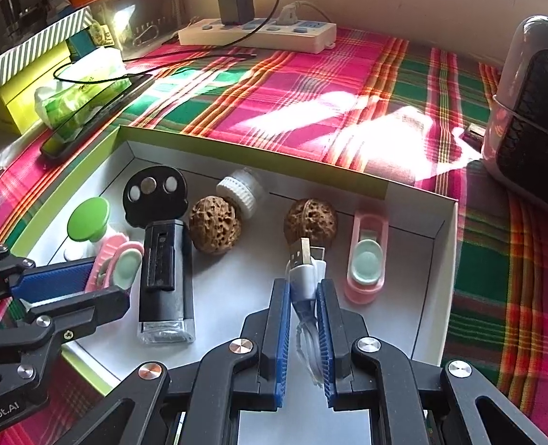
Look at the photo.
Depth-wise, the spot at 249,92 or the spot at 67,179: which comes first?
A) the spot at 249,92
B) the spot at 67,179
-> B)
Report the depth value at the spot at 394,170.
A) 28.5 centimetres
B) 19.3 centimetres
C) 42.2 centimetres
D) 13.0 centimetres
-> B)
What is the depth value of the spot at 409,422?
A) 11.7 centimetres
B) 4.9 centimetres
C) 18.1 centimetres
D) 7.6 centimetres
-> B)
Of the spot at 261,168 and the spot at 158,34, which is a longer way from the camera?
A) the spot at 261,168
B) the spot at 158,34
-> B)
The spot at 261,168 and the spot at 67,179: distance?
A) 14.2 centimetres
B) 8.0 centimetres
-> A)
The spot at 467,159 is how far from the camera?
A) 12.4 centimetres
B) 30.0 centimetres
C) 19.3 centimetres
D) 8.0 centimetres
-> C)
